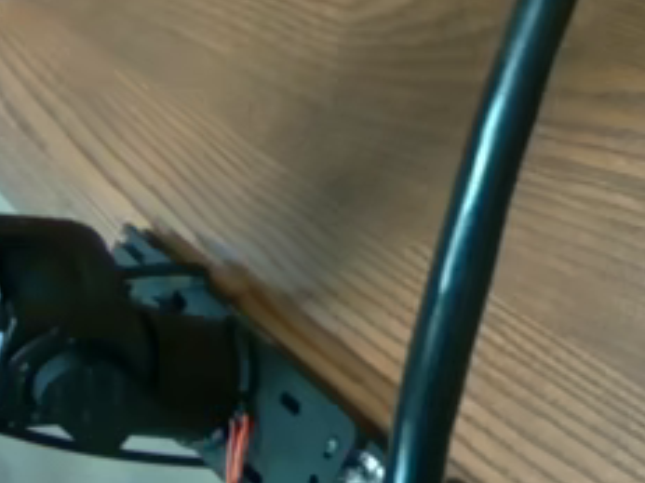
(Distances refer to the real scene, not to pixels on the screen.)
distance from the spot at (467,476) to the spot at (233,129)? around 27.5 centimetres
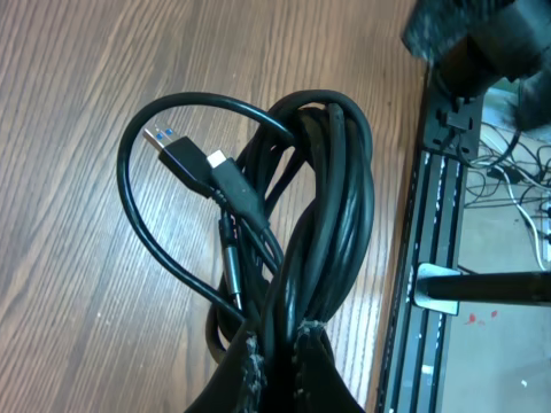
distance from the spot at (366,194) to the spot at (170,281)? around 30.1 centimetres
